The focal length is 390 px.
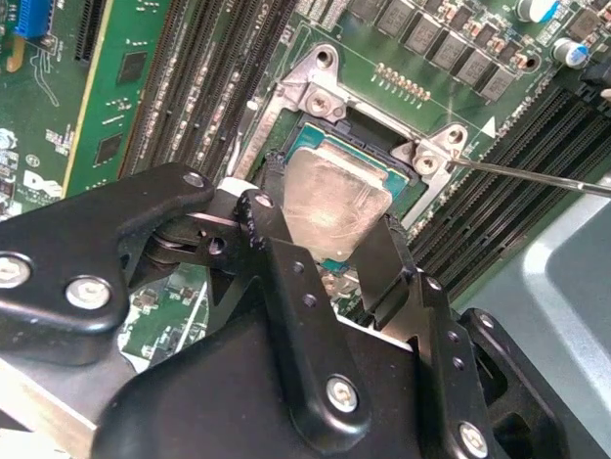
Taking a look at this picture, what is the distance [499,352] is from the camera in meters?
0.102

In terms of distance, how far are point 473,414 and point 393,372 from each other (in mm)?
17

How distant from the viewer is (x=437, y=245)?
17.1cm

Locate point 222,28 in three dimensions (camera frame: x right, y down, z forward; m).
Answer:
(-0.026, -0.064, 0.122)

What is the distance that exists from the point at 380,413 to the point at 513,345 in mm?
57

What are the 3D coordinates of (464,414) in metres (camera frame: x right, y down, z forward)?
(0.029, 0.034, 0.071)

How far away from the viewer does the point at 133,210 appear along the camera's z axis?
8.2 cm

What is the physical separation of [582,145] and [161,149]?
157mm

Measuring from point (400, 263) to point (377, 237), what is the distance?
2.2 cm

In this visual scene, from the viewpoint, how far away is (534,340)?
6.04 inches

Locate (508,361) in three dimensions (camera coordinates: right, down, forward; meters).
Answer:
(0.052, 0.034, 0.099)

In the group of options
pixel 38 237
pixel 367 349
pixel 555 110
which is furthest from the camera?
pixel 555 110

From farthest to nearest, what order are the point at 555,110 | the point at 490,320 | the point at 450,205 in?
the point at 450,205 > the point at 555,110 > the point at 490,320

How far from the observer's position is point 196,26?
0.399 ft

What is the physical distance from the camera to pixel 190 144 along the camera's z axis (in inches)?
5.69

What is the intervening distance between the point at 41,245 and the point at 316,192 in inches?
3.76

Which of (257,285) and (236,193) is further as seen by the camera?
(236,193)

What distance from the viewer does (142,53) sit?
0.378 feet

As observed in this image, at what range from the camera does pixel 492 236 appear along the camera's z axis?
0.554ft

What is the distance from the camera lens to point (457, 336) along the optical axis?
9.4 centimetres

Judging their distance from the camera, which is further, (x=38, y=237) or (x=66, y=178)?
(x=66, y=178)

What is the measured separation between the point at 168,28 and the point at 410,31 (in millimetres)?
76

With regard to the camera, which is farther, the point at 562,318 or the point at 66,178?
the point at 562,318
